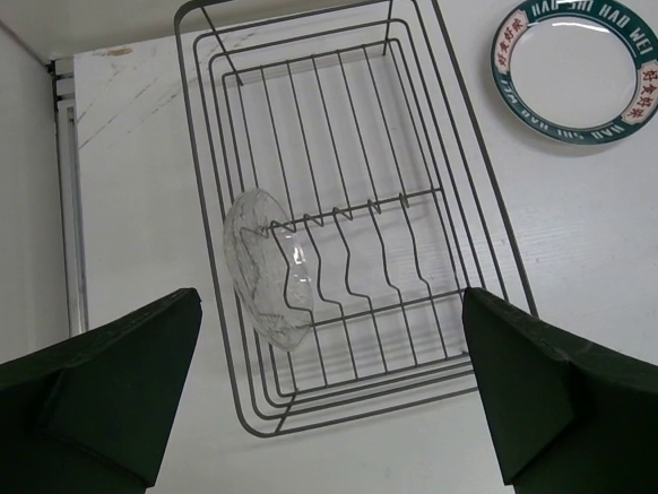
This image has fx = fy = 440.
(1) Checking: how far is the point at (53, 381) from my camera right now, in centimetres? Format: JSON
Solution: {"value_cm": 7.9}
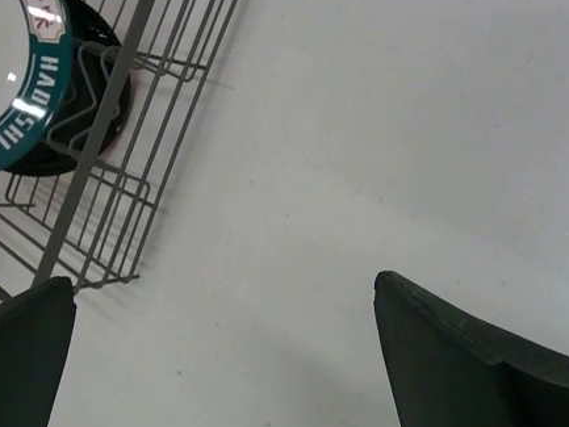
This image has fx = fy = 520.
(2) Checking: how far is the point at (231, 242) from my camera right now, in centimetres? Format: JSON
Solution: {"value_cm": 36.7}
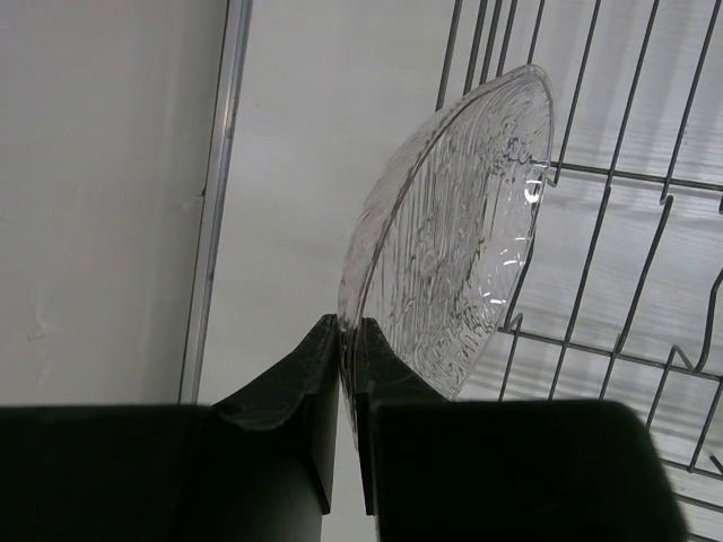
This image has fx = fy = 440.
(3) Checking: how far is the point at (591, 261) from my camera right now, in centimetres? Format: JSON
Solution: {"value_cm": 29.0}
